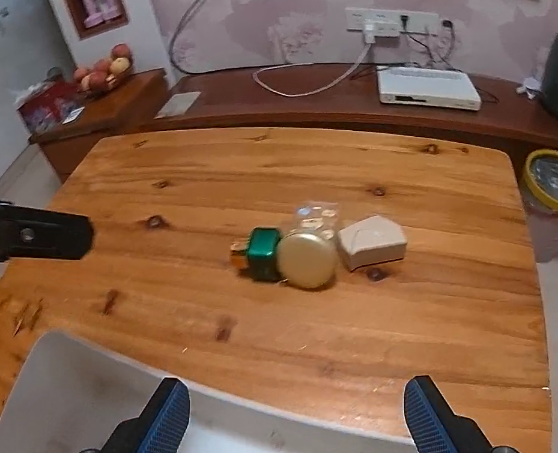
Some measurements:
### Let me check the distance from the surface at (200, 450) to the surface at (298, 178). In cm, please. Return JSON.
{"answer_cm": 30.4}

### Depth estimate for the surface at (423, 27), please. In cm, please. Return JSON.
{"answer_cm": 112.3}

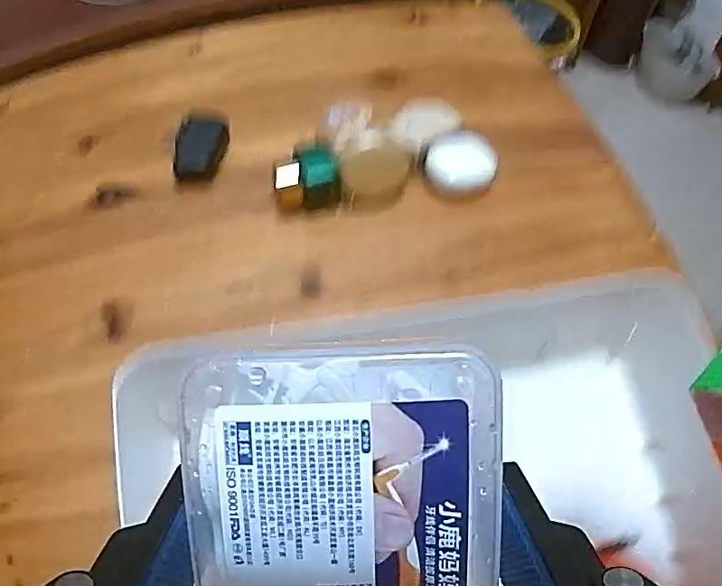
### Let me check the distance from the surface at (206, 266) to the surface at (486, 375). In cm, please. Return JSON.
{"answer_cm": 29.9}

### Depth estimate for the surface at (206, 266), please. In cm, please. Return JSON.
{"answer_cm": 36.4}

